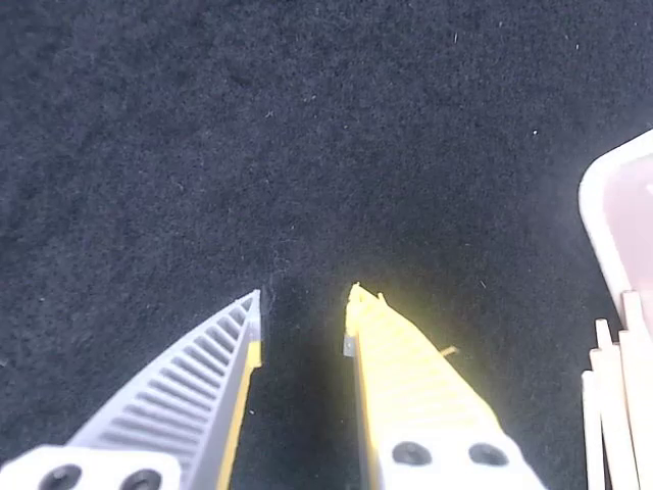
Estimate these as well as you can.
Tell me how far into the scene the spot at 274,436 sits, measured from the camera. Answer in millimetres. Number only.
143
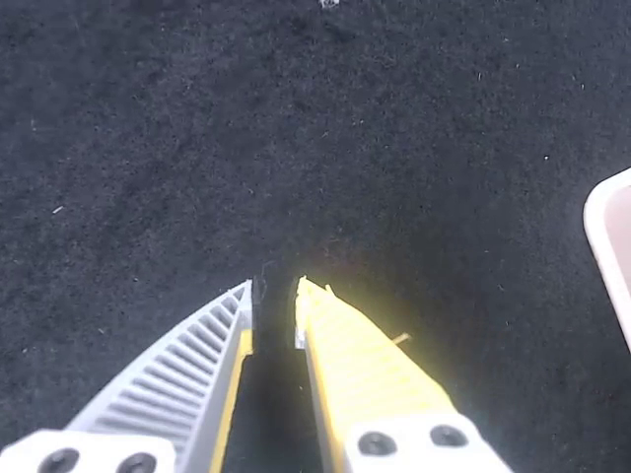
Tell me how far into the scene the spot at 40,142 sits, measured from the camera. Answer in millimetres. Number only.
140
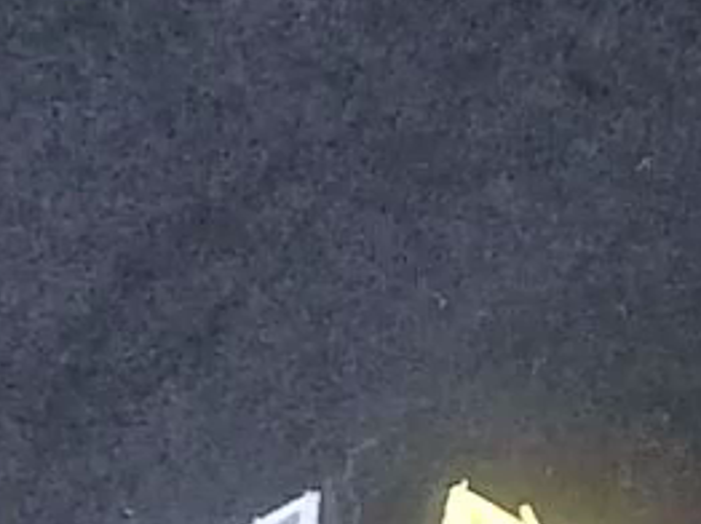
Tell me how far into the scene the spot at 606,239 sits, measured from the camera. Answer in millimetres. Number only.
166
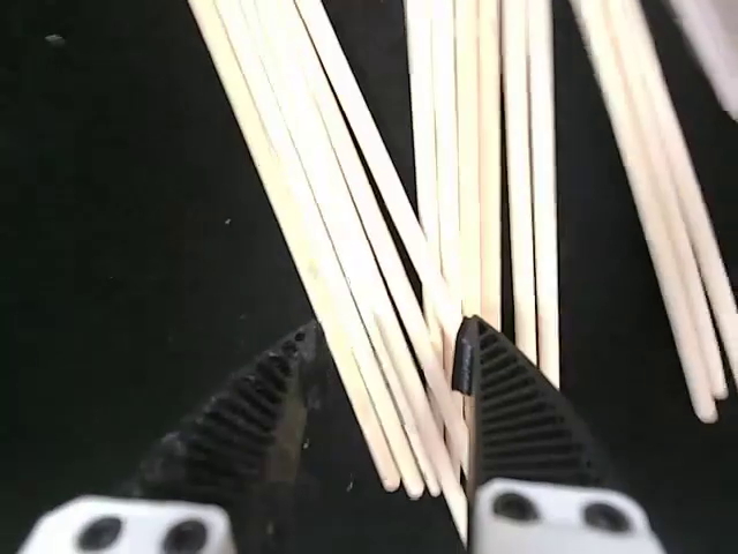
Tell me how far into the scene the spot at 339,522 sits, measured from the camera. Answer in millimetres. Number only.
173
